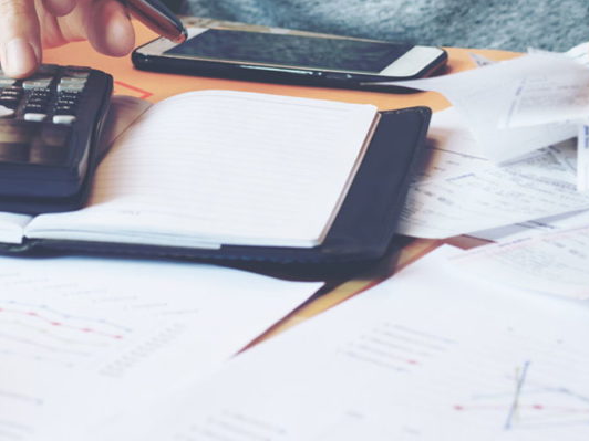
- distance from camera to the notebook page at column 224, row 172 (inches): 16
